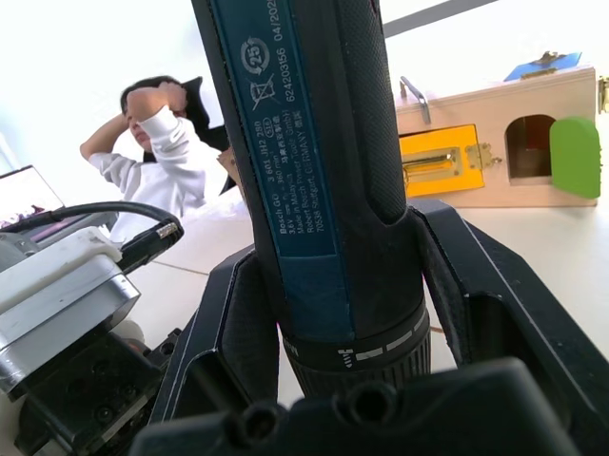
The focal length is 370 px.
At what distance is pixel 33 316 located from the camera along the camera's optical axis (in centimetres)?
9.4

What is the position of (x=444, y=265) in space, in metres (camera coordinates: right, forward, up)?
(0.025, 0.067, -0.007)

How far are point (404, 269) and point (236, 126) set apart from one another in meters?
0.046

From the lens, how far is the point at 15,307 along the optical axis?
0.093 metres

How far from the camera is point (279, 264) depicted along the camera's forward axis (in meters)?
0.081

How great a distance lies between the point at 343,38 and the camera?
0.213 ft

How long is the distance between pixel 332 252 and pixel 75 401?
97mm

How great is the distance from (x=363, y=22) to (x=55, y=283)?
0.321 ft

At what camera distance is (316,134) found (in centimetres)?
6.9

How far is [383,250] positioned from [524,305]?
0.028 metres

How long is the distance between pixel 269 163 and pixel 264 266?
0.080 feet

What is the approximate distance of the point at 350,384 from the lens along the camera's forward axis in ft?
0.290

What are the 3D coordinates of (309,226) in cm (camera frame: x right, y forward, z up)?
(0.1, 7.5, 0.0)

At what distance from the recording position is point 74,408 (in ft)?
0.366

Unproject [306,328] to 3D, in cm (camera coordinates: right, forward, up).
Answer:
(0.0, 8.5, -2.4)

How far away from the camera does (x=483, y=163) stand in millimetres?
416

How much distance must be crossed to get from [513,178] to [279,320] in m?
0.411

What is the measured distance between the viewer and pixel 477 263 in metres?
0.065

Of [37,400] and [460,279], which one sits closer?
[460,279]

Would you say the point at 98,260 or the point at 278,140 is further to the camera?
the point at 98,260

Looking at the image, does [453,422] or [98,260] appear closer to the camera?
[453,422]
